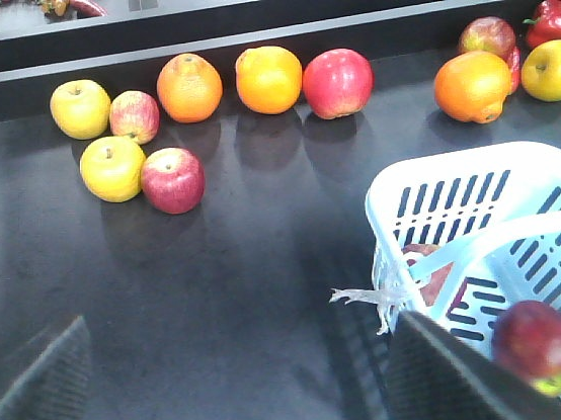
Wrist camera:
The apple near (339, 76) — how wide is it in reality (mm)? Around 90 mm across.
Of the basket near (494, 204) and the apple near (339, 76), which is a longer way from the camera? The apple is farther.
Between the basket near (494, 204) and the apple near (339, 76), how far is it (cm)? roughly 25.6 cm
